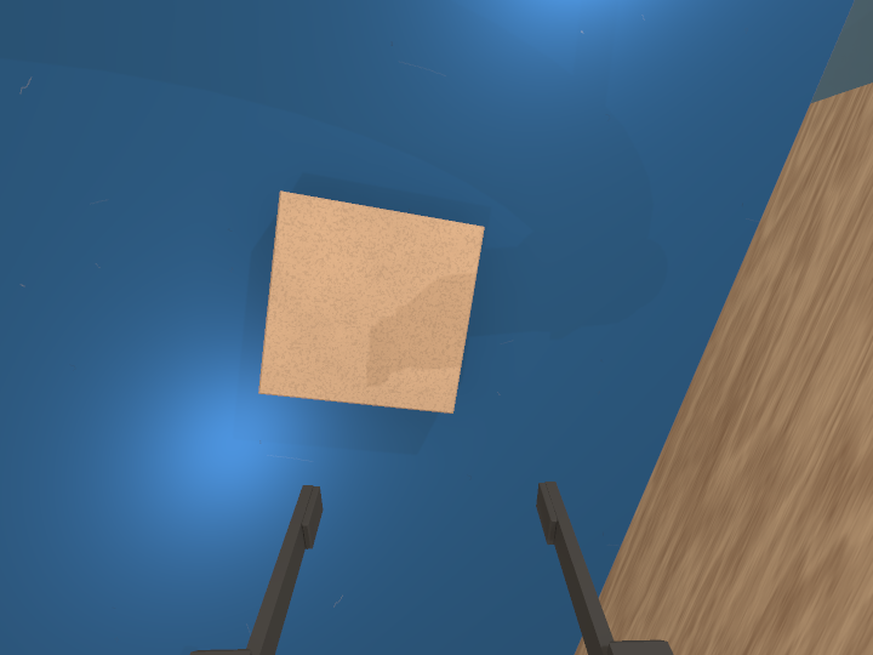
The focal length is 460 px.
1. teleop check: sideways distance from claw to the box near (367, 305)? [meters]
Left 0.028 m
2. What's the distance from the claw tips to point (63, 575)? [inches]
8.5 in
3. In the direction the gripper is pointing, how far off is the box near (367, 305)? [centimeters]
7.7 cm
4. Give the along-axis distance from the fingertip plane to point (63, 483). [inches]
2.3 in
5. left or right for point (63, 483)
Left
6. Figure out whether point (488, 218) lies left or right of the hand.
Right
